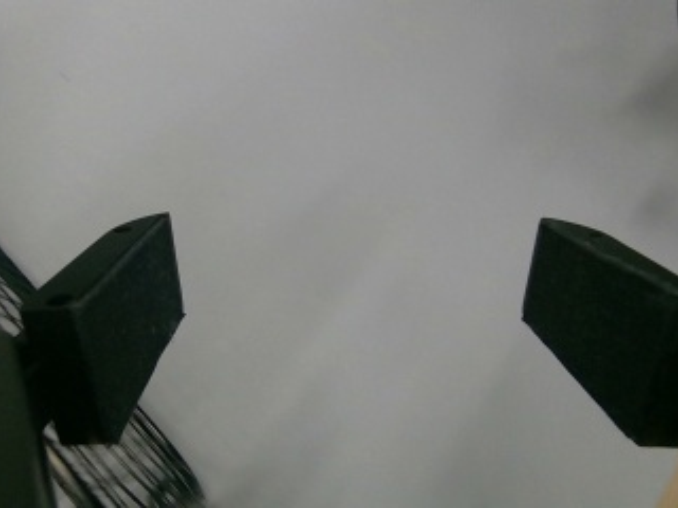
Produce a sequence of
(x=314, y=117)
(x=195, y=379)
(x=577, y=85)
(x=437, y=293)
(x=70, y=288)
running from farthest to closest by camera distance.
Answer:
1. (x=577, y=85)
2. (x=314, y=117)
3. (x=437, y=293)
4. (x=195, y=379)
5. (x=70, y=288)

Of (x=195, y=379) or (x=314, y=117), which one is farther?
(x=314, y=117)

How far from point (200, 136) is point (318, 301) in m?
0.117

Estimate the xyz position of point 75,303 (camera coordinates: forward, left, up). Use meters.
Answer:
(0.066, 0.039, -0.007)

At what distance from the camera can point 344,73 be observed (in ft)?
0.931

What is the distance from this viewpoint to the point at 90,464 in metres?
0.183

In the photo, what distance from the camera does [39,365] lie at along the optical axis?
0.067m

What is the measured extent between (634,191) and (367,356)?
7.16 inches

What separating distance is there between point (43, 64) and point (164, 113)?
8.4 cm

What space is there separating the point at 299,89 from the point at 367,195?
83 millimetres

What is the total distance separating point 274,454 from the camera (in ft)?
0.637

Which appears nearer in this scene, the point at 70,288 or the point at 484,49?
the point at 70,288

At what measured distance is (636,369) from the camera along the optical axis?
0.075 meters

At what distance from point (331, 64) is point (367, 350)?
179mm

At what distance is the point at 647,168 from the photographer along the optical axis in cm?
27.2

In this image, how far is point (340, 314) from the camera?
0.720 ft

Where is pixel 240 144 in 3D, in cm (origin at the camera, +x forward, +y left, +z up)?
(25.5, 5.5, 6.1)

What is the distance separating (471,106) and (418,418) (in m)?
0.184

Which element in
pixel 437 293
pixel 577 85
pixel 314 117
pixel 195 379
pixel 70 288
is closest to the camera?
pixel 70 288

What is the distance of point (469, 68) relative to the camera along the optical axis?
11.58 inches

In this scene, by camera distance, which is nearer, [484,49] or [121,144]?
[121,144]

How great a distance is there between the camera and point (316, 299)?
0.222 meters

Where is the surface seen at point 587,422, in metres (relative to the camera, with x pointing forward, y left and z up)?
(0.209, -0.111, -0.076)
